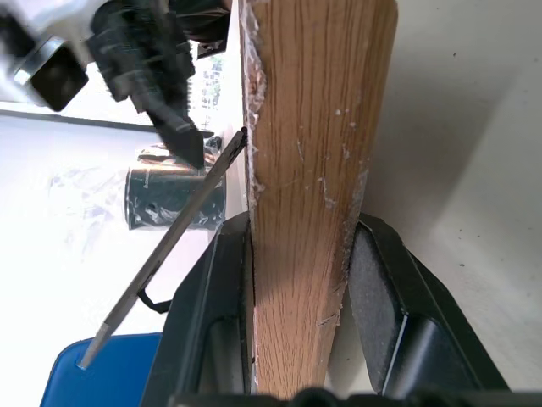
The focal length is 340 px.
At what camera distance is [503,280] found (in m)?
0.076

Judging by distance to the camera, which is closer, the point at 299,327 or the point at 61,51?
the point at 299,327

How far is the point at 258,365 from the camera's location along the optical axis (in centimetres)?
12.2

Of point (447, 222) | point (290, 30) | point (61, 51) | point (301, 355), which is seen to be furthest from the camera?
point (61, 51)

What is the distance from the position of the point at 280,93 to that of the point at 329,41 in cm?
1.3

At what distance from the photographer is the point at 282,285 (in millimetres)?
93

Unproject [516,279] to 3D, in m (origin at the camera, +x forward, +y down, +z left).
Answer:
(0.073, 0.017, -0.054)

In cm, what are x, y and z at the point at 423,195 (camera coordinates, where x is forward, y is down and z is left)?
(8.9, -0.2, -4.1)

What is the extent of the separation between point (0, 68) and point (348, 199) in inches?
8.24

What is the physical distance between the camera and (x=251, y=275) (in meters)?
0.085

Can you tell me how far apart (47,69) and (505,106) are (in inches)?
8.82

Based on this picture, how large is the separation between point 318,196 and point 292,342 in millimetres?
62

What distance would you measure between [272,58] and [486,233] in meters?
0.064

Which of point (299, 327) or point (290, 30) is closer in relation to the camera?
point (290, 30)

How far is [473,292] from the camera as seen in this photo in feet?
0.264

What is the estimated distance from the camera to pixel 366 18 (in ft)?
0.203

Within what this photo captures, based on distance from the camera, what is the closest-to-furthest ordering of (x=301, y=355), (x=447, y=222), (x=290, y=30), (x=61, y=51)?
1. (x=290, y=30)
2. (x=447, y=222)
3. (x=301, y=355)
4. (x=61, y=51)

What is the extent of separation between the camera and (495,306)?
3.01 inches

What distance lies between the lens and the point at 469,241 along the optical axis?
0.269ft

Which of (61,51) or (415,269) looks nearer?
(415,269)

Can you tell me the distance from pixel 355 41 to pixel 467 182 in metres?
0.046

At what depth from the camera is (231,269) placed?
72mm

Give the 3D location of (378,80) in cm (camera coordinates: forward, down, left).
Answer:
(6.8, -2.6, -2.2)
